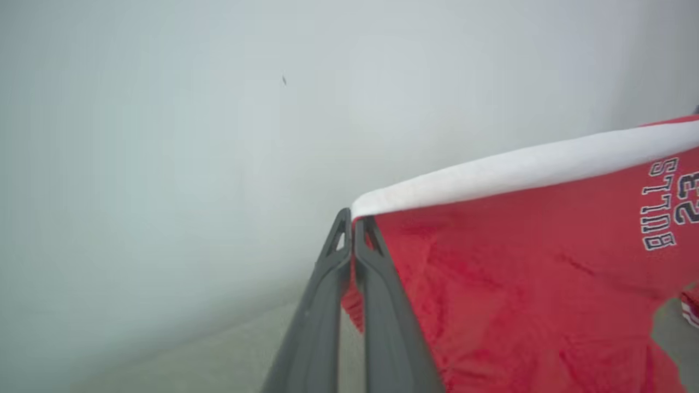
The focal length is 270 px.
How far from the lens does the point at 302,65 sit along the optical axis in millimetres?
311

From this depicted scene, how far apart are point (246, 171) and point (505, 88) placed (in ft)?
1.379

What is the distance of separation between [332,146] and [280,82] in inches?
4.03

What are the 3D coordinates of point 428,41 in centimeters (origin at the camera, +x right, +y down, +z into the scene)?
(10.9, -19.7, 35.4)

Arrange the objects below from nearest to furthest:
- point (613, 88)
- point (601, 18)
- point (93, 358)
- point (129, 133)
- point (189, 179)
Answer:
point (129, 133), point (189, 179), point (93, 358), point (601, 18), point (613, 88)

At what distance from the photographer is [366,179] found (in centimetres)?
39.8

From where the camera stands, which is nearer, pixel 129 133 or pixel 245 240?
pixel 129 133

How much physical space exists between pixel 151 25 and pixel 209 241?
0.252 metres

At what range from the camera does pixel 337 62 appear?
323mm

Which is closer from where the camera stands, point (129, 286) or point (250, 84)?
point (250, 84)

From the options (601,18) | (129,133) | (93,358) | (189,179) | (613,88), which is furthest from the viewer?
(613,88)

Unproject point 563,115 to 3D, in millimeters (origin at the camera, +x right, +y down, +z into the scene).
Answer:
(413, -138, 494)

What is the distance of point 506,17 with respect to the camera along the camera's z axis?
37.9cm

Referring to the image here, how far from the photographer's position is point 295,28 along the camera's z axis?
0.981 feet

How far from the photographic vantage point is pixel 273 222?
37.4 cm

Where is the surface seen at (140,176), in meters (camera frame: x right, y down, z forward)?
(-0.235, -0.014, 0.298)

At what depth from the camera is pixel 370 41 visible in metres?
0.328

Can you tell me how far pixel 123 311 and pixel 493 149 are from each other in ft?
2.021

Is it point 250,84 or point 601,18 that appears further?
point 601,18

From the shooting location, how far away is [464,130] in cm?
42.7

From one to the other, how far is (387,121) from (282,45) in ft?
0.544

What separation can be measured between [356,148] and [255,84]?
150mm

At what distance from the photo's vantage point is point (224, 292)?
38.7cm
